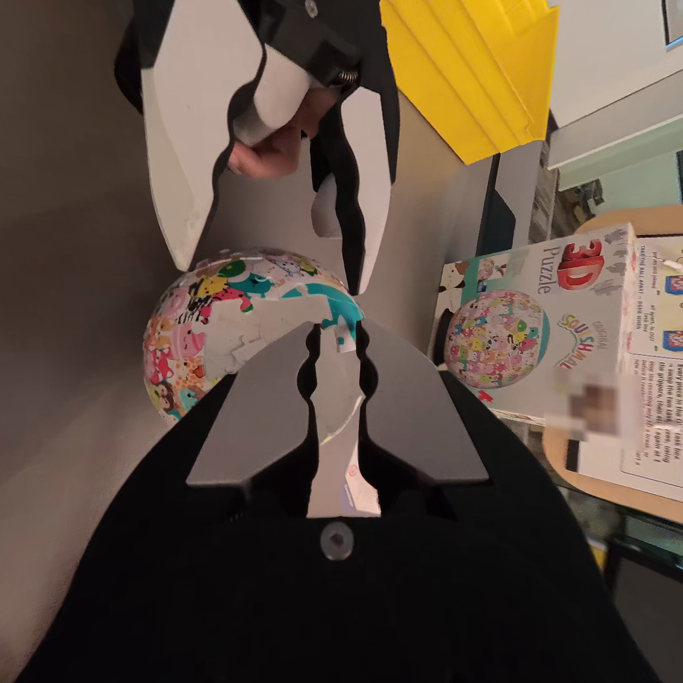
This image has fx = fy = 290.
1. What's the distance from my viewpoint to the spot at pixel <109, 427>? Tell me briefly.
Maybe 0.187 metres.
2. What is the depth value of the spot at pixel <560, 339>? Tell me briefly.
About 0.276 metres.
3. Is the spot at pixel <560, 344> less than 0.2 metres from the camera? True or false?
false
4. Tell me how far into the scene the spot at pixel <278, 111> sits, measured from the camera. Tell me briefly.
Roughly 0.135 metres from the viewpoint.
